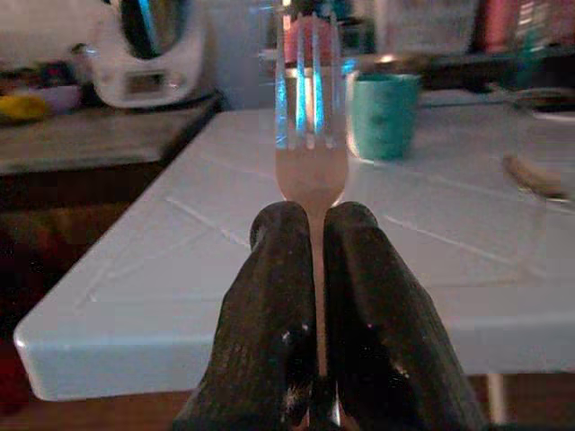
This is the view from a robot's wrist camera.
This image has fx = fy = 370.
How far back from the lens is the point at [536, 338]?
17.8 centimetres

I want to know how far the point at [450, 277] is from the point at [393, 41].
65.9 centimetres

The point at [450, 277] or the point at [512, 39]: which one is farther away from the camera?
the point at [512, 39]

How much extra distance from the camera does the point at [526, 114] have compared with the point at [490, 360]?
39.9 centimetres

